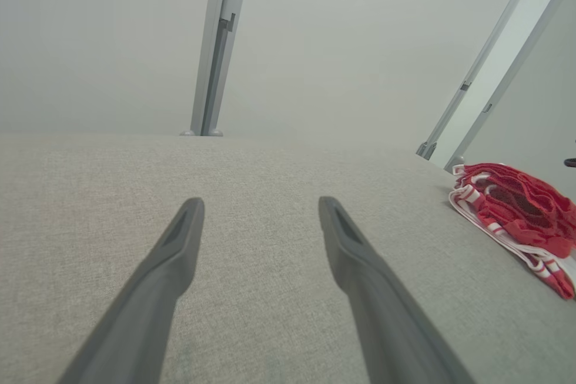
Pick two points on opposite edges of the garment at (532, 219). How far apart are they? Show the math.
Physical span ≈ 9.1 cm
Opposite edges: (508, 250), (557, 190)
Apparent span = sqrt((557 - 508)^2 + (250 - 190)^2) = 77 px
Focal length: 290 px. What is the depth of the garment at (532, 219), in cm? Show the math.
Depth = focal length * physical span / apparent span = 290 * 9.1 / 77 = 34.3 cm
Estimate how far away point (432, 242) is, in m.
0.296
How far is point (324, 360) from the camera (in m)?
0.163
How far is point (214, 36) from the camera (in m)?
0.589
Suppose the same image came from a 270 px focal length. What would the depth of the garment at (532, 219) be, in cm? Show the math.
Depth = focal length * physical span / apparent span = 270 * 9.1 / 77 = 31.9 cm
